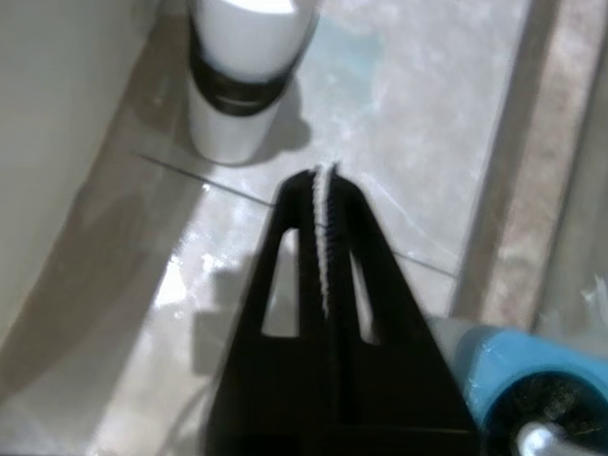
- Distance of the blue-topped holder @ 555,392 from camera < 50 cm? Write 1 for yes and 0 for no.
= 1
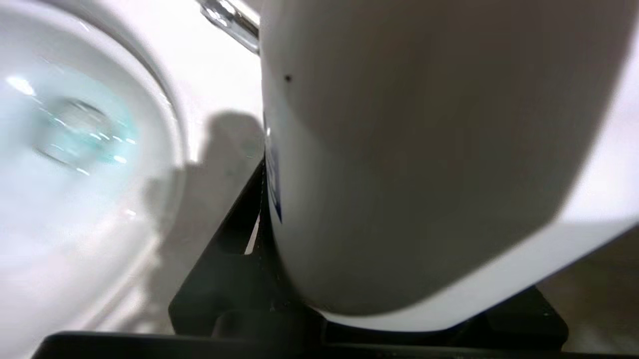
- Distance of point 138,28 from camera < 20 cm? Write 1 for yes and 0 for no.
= 0
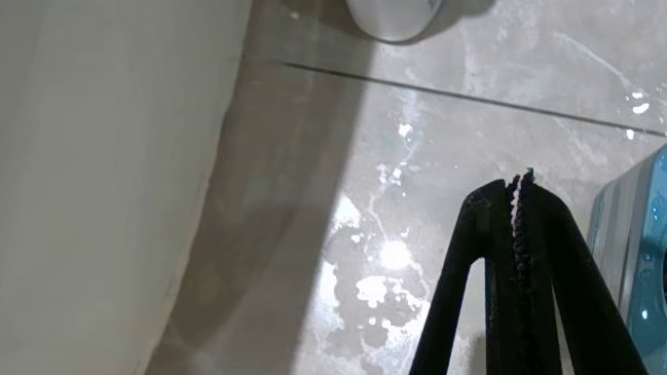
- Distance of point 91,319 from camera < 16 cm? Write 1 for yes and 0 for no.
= 0
